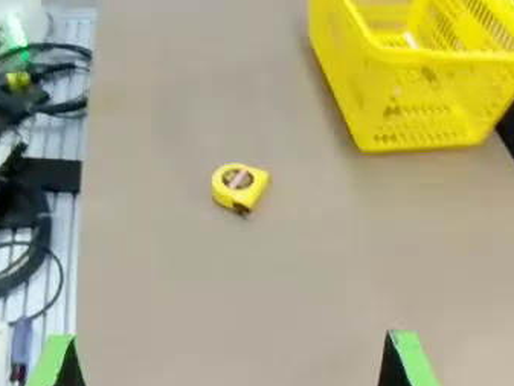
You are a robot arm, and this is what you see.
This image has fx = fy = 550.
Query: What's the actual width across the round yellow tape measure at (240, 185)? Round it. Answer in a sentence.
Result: Measured across, the round yellow tape measure at (240, 185) comes to 6 centimeters.
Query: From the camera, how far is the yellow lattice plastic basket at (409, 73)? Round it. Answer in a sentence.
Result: The estimated depth of the yellow lattice plastic basket at (409, 73) from the camera is 59 centimeters.
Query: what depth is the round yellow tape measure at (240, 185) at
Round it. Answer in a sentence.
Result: In camera coordinates, the round yellow tape measure at (240, 185) has a depth of 65 centimeters.
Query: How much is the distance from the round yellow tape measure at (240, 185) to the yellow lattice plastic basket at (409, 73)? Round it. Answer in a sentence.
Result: Measured point to point, the round yellow tape measure at (240, 185) and the yellow lattice plastic basket at (409, 73) are 23 centimeters apart.
